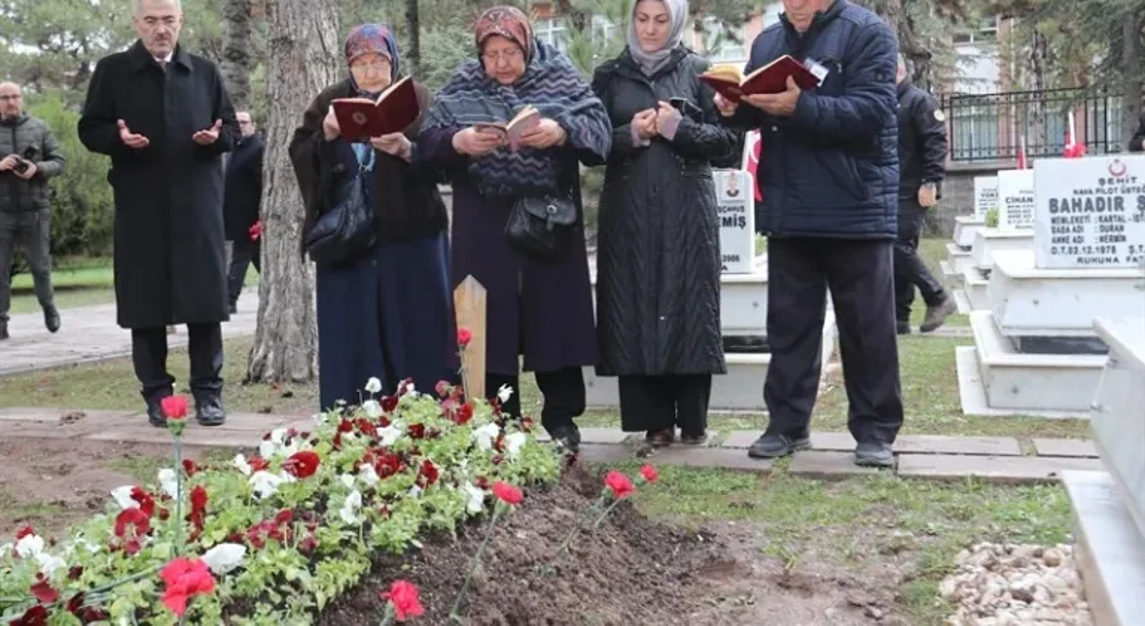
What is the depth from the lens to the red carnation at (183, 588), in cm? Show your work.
Opposite edges: (182, 557), (182, 617)
Physical size parallel to the image plane ≈ 8.9 cm
Size in pixels = 617 − 557 = 60 px
Focal length ≈ 1230 px
Depth = focal length × physical size / size in pixels = 1230 × 8.9 / 60 = 182.4 cm
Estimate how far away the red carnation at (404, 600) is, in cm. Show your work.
Opposite edges: (401, 579), (401, 622)
Physical size parallel to the image plane ≈ 6.8 cm
Size in pixels = 622 − 579 = 43 px
Depth = focal length × physical size / size in pixels = 1230 × 6.8 / 43 = 194.5 cm
